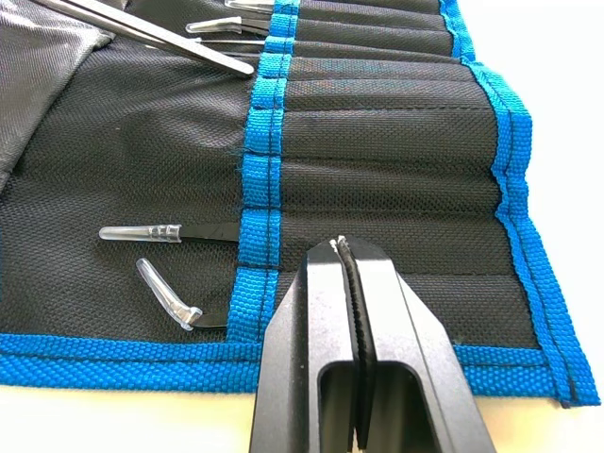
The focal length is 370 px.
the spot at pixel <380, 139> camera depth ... 12 centimeters
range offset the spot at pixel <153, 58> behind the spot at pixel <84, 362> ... 5 centimeters
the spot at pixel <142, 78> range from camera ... 14 centimeters
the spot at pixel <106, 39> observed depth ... 15 centimeters
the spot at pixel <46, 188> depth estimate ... 12 centimeters
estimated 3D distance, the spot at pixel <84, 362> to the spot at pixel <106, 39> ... 13 centimeters
